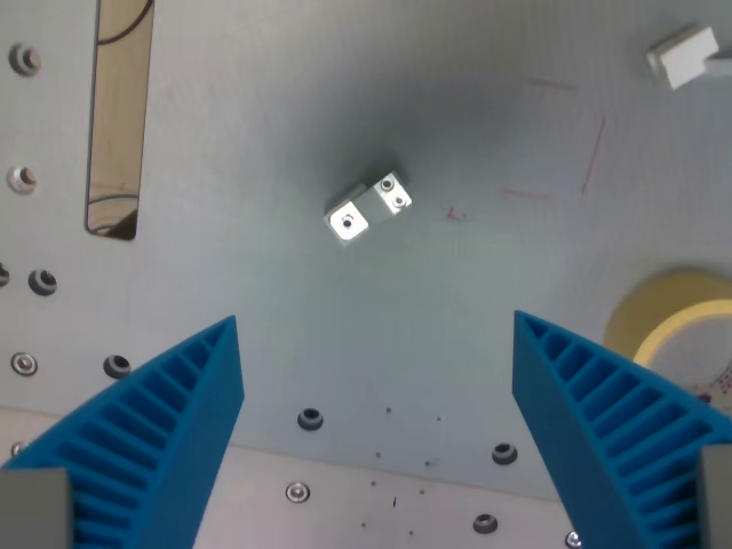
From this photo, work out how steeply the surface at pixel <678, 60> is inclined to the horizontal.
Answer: 3°
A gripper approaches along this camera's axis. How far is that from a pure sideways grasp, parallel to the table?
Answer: 70°
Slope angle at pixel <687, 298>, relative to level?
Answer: 87°
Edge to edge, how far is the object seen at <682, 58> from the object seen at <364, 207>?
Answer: 0.153 m
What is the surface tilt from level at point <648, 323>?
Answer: 89°
